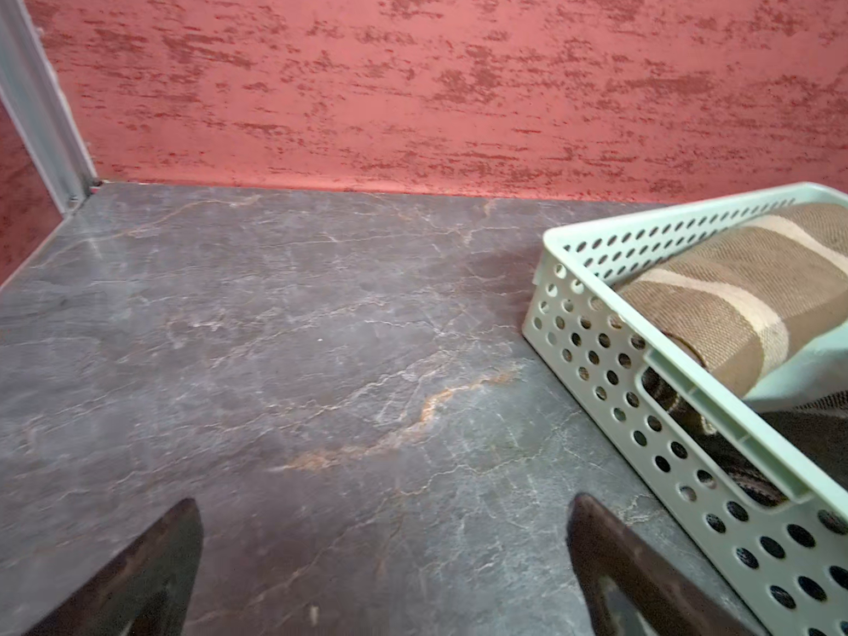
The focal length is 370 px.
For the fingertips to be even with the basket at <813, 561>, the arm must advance 1.0 in.
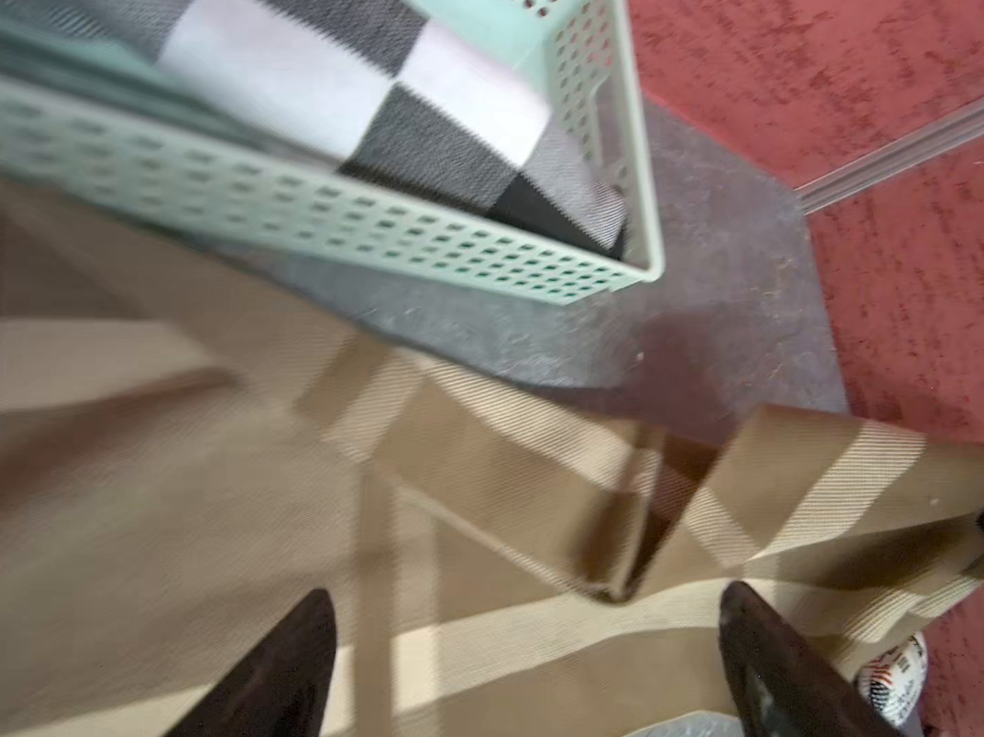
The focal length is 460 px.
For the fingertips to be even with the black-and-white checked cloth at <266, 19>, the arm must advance 6.8 in.
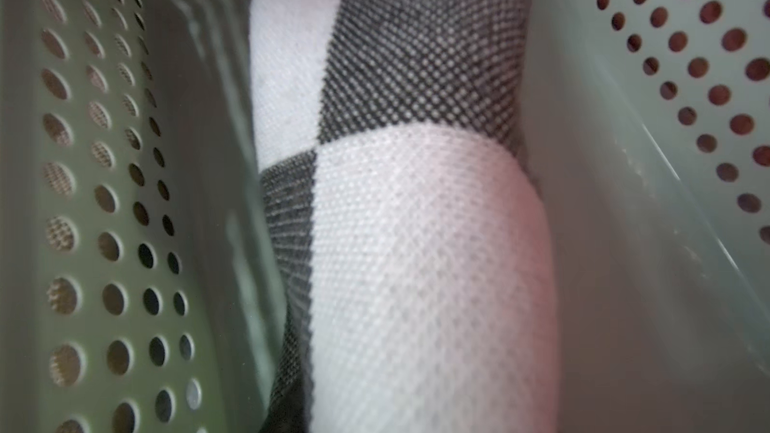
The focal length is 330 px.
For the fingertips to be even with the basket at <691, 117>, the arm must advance 3.8 in.
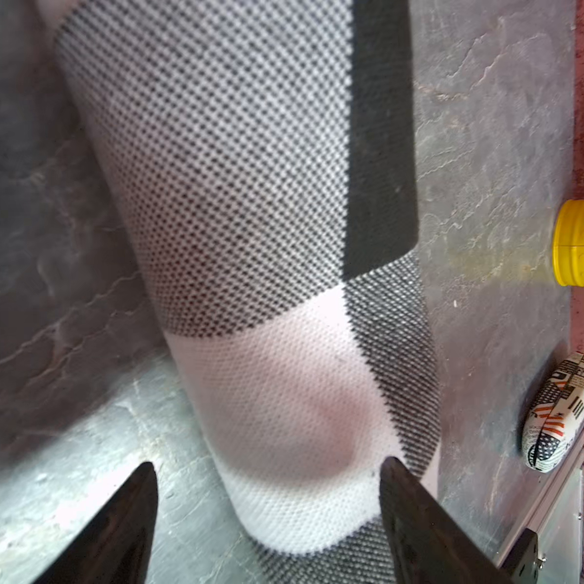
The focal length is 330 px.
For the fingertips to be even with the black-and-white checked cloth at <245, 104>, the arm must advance 0.7 in.
